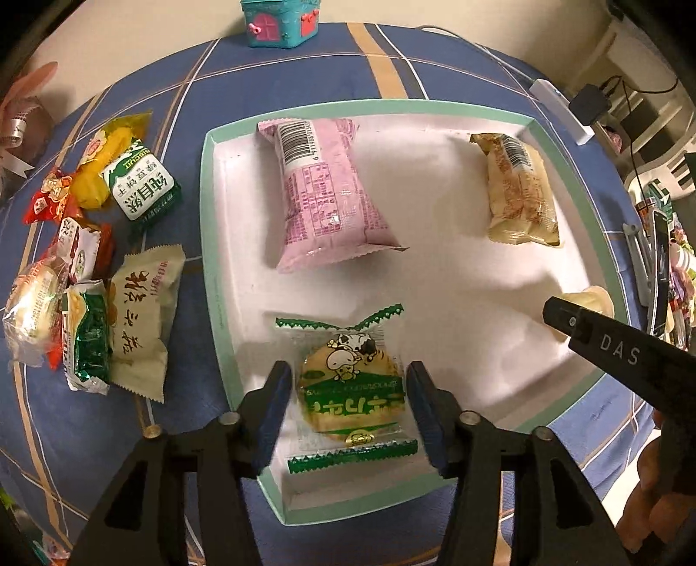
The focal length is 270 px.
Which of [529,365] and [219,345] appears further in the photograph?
[529,365]

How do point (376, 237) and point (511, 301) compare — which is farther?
point (511, 301)

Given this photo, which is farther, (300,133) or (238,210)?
(238,210)

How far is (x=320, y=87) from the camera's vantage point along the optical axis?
7.12 inches

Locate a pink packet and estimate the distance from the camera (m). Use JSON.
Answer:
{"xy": [324, 191], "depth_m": 0.119}

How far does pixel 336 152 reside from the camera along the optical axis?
0.12 m

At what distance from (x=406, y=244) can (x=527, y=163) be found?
104 mm

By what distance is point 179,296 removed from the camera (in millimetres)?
137

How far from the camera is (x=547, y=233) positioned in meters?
0.13

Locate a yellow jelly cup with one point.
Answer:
[587,300]

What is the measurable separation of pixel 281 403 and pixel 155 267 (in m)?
0.10

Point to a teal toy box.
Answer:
[280, 19]

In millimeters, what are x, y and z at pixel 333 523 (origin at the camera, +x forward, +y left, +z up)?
(117, 7, -132)

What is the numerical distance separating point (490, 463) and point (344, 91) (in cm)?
25.9

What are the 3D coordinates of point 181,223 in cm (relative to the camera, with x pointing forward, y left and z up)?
(14.6, 10.7, 4.9)

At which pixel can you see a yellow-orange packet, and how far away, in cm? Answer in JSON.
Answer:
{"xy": [517, 191], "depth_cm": 13.3}

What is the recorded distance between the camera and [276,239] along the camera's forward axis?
148mm

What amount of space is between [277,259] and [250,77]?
204 millimetres

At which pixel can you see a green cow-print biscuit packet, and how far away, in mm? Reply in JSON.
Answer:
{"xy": [352, 387], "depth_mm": 110}

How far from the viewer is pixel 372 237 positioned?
126 millimetres

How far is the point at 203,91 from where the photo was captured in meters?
0.17

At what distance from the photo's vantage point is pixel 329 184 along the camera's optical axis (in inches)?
4.71
